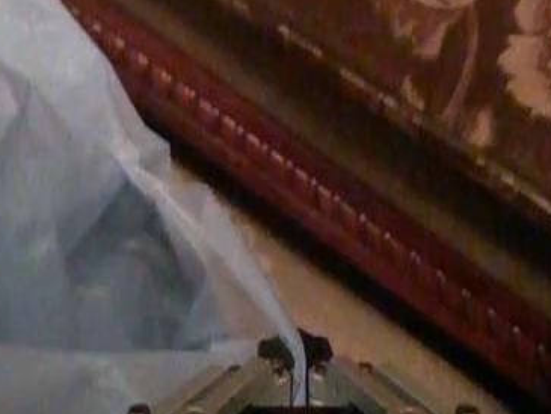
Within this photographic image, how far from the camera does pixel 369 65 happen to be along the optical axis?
0.564 meters

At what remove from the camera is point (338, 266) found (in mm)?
852

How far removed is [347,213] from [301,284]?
4.88 inches

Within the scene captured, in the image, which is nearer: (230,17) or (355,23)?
(355,23)

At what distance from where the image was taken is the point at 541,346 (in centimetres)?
70.7

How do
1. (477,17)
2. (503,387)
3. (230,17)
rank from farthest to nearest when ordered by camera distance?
(503,387)
(230,17)
(477,17)

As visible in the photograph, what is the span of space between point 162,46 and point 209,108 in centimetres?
9.8

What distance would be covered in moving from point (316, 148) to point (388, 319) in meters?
0.267

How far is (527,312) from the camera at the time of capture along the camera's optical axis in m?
0.702

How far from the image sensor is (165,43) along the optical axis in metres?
0.713

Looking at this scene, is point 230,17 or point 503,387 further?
point 503,387

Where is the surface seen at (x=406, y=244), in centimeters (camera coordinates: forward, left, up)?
(70.8, -18.6, -3.9)

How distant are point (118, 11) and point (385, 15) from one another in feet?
1.306

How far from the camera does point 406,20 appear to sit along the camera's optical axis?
1.791 feet

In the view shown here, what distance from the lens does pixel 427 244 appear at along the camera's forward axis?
705mm

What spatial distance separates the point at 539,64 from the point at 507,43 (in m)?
0.038

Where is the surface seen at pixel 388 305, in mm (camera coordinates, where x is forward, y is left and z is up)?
(841, -190, -125)

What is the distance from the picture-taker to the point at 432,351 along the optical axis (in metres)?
0.825

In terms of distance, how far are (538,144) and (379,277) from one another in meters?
0.258

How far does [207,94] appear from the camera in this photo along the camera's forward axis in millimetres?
715

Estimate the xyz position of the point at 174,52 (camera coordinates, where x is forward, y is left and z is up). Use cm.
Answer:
(71.3, 15.0, 17.1)

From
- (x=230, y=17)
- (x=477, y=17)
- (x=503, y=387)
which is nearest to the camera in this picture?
(x=477, y=17)
